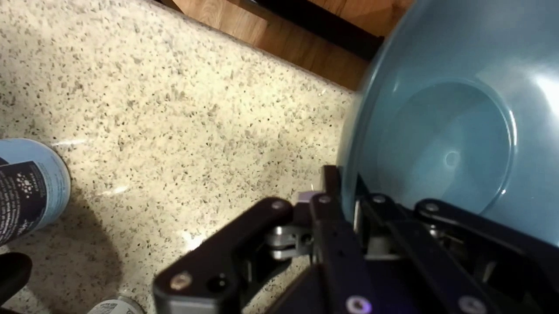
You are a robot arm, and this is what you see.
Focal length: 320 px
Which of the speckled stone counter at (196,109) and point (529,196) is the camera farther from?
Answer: the speckled stone counter at (196,109)
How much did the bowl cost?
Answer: Can't tell from the photo.
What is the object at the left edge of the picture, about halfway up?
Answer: It's a round container with a pale blue top and a dark label with white print.
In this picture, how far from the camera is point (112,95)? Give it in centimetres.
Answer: about 28.8 centimetres
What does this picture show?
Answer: A black robot gripper is at the rim of a translucent blue-grey bowl over a speckled counter, with containers at the left and a wooden surface at the top.
